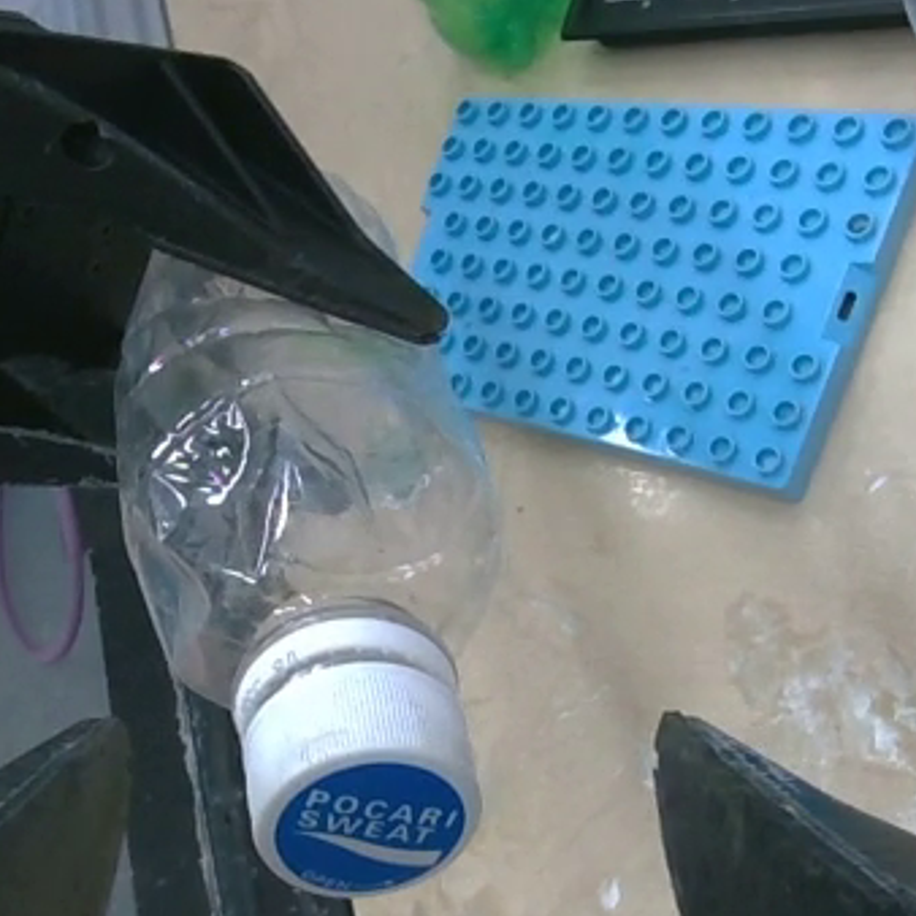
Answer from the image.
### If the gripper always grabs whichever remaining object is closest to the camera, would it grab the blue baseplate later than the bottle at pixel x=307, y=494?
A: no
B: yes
B

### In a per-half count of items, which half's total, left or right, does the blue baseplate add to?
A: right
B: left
A

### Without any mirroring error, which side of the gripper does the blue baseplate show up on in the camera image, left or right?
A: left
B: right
B

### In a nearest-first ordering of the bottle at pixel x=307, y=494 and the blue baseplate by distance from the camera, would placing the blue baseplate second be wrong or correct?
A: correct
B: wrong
A

